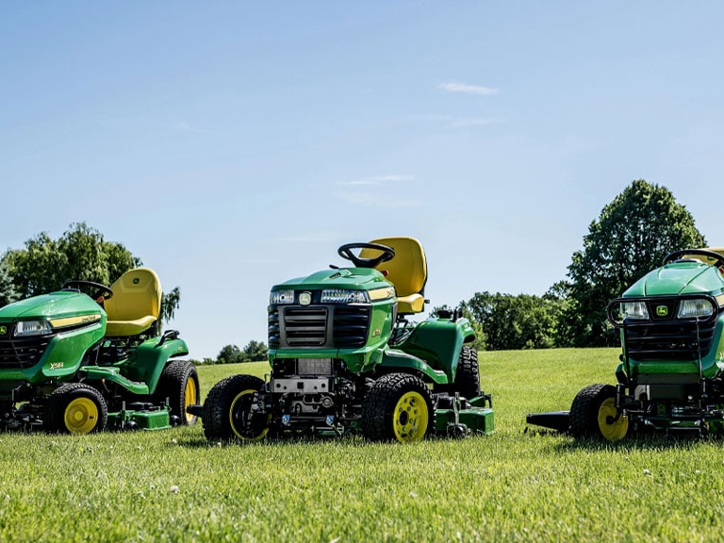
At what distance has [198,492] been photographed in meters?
5.10

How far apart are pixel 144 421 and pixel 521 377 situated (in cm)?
1219

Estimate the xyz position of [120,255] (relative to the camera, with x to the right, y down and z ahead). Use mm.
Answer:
(-13129, -894, 48199)

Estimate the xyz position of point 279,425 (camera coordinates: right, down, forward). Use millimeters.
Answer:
(-772, 1446, 8275)

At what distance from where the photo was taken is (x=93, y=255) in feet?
154

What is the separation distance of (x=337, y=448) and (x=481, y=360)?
2041cm

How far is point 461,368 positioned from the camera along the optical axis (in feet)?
33.0

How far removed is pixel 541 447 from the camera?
24.2ft

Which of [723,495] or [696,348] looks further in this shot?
[696,348]

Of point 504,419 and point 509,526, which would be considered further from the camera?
point 504,419

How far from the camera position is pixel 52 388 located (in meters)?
10.4

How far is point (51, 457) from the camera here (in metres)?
7.06

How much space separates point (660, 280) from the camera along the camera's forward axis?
778cm

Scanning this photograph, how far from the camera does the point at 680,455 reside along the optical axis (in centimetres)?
640

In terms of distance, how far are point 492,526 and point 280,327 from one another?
4.60 m

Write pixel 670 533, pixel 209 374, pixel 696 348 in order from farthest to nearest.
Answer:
1. pixel 209 374
2. pixel 696 348
3. pixel 670 533

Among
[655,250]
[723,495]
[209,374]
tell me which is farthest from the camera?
[655,250]

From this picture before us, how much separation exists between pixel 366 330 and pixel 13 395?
444 cm

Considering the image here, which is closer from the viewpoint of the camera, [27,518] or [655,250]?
[27,518]

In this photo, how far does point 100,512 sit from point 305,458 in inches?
84.9

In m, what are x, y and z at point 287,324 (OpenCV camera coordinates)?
(-0.72, 0.51, 8.45)

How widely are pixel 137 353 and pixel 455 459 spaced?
6.28m

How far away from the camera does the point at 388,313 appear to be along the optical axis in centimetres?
882
